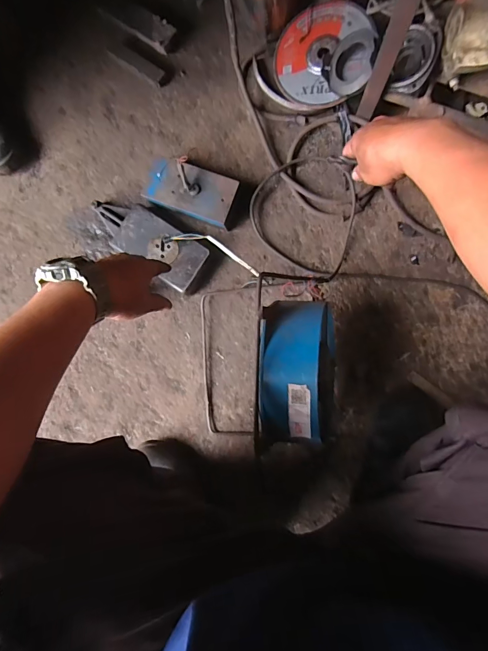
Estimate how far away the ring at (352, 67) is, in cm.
59.8
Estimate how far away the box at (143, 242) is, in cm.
68.9
